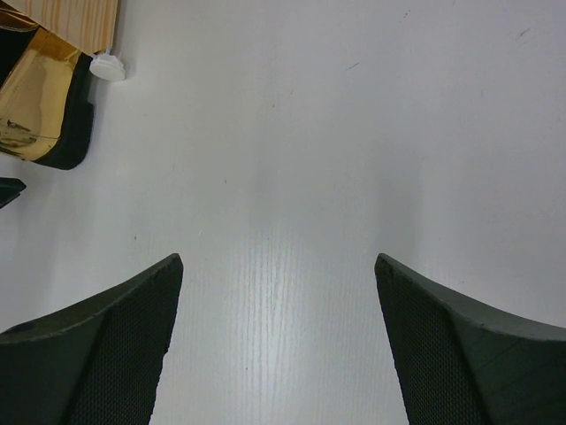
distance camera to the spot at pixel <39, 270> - 40.8 centimeters
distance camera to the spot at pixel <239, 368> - 31.8 centimeters
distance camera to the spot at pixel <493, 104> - 27.7 centimeters
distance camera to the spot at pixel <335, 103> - 31.8 centimeters
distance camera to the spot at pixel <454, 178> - 28.0 centimeters
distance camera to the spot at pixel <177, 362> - 33.8 centimeters
